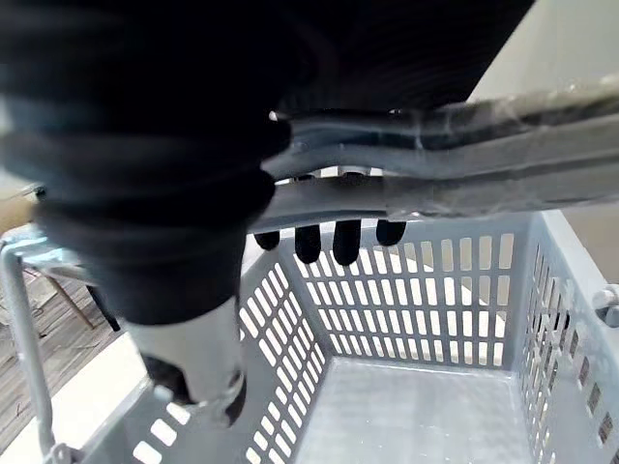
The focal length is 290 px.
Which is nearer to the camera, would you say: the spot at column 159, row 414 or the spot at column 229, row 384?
the spot at column 229, row 384
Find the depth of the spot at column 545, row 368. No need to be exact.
about 190 millimetres
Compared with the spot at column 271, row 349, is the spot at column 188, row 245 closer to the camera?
yes
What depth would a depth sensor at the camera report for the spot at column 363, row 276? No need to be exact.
about 296 millimetres
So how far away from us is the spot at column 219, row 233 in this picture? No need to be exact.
about 61 millimetres
